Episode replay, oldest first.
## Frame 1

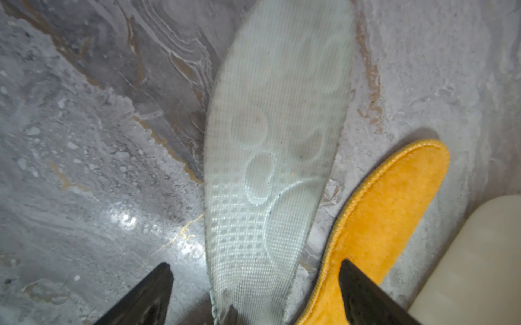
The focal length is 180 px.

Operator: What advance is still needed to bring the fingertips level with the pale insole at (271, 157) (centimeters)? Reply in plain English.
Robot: The along-axis distance from the fingertips to the pale insole at (271, 157) works out to 4.6 centimetres.
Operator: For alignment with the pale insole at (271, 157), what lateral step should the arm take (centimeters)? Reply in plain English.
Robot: The side-to-side move that centers the gripper on the pale insole at (271, 157) is 1.0 centimetres right.
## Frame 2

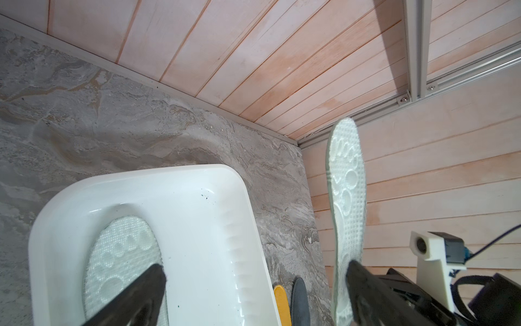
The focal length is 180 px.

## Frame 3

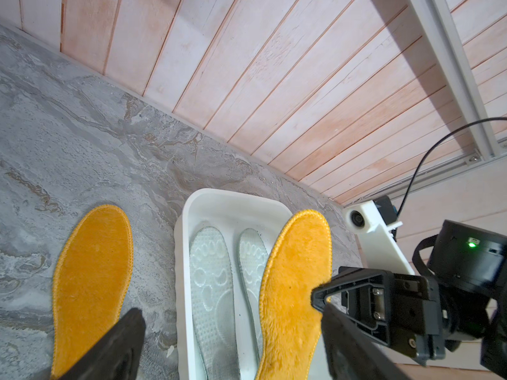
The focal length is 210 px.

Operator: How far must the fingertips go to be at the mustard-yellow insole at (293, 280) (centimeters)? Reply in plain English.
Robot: The straight-line distance between the gripper tips and the mustard-yellow insole at (293, 280) is 13.0 centimetres.
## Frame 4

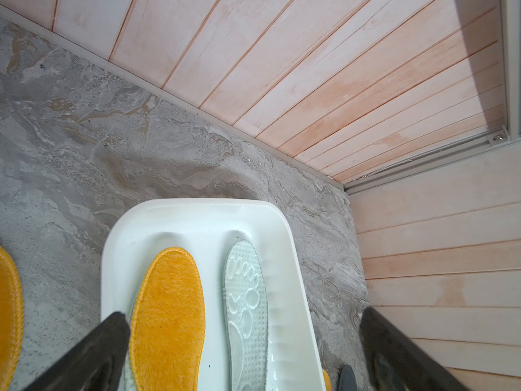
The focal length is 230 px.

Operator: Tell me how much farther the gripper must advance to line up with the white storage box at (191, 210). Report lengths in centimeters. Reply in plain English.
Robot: Projected onto the approach axis, the distance from the fingertips to the white storage box at (191, 210) comes to 15.2 centimetres.
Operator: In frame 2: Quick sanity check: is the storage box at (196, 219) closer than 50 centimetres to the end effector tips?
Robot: yes
